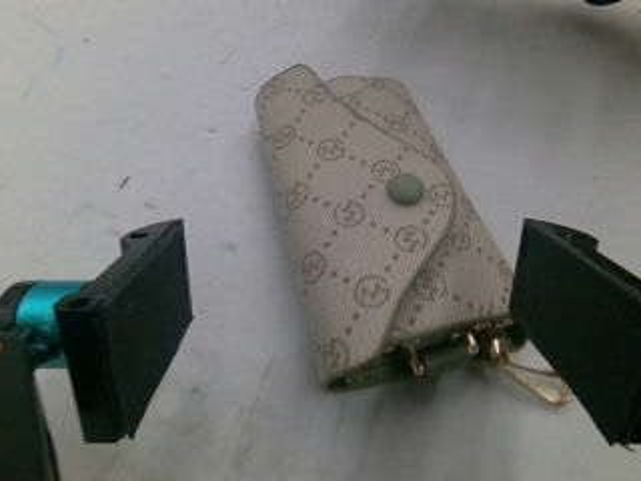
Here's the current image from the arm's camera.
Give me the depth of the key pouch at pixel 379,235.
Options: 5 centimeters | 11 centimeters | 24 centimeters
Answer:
11 centimeters
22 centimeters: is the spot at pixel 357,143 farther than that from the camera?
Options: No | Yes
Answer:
No
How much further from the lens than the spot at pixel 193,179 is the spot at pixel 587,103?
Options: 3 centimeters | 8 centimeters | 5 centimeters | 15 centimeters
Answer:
5 centimeters
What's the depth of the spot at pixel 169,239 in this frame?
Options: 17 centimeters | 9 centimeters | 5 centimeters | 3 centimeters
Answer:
9 centimeters
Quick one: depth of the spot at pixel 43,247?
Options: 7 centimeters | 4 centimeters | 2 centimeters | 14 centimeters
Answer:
14 centimeters
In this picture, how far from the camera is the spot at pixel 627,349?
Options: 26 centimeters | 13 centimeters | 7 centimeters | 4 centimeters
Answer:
7 centimeters
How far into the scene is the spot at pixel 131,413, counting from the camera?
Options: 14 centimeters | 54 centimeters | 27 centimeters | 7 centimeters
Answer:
7 centimeters
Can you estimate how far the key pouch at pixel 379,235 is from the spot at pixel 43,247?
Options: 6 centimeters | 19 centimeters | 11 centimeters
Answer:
11 centimeters
